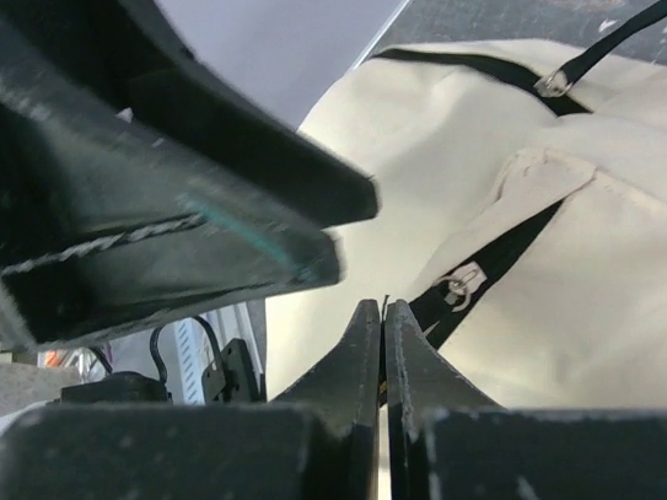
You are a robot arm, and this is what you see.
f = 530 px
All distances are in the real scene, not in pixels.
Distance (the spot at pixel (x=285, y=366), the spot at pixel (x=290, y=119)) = 332 mm
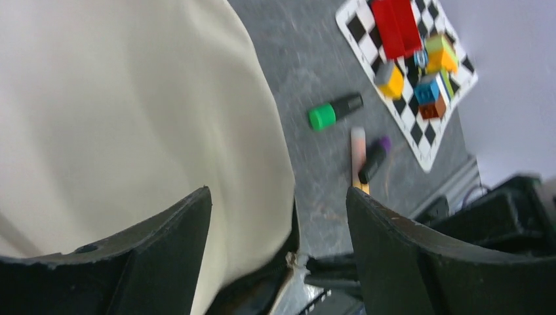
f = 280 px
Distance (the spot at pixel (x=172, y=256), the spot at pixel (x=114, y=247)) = 25 mm
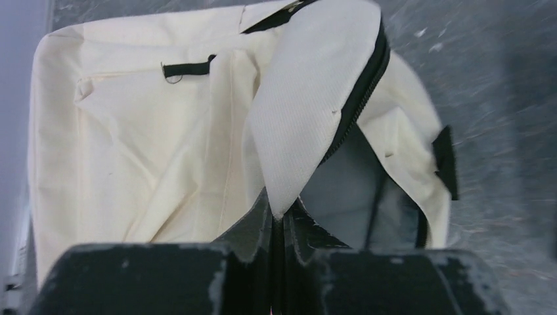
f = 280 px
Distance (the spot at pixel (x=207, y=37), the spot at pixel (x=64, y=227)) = 232 mm
